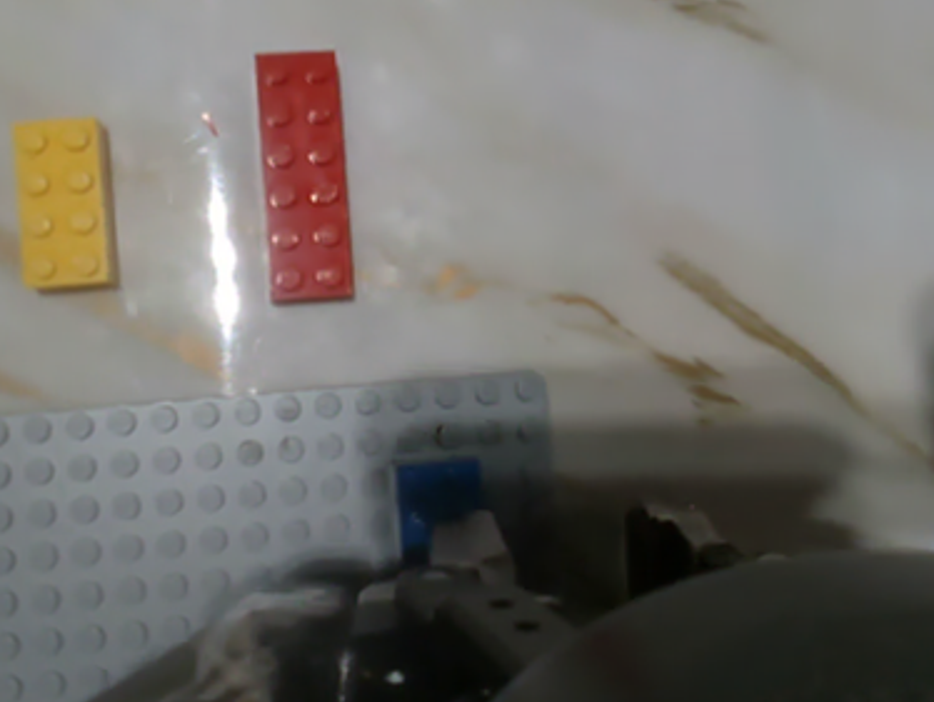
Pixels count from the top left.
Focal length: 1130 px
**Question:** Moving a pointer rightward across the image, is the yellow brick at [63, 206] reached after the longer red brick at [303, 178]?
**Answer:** no

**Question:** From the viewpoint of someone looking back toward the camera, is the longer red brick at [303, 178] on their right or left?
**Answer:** right

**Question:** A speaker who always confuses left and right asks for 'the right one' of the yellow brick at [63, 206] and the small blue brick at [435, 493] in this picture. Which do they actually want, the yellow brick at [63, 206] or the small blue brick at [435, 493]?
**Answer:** the yellow brick

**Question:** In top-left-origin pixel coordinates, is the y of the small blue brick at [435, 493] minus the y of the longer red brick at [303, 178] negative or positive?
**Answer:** positive

